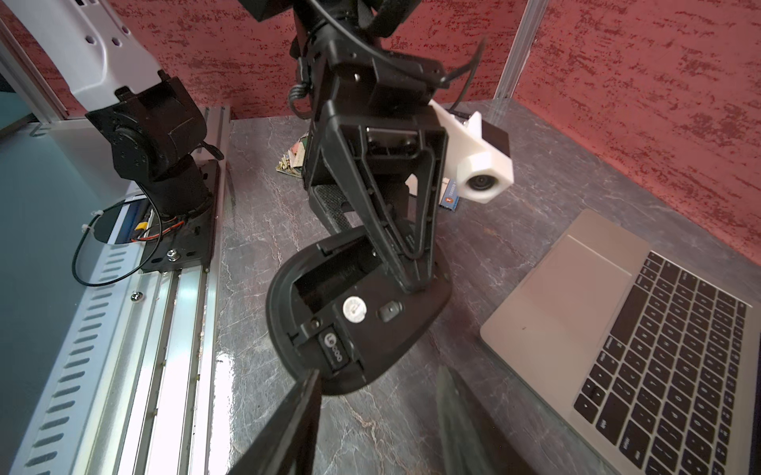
| sideways offset of the laptop located at (x=630, y=340) from fingertips | 26.6 centimetres right |
| forward distance from the fingertips along the gripper's axis to the laptop located at (x=630, y=340) | 14.3 centimetres |
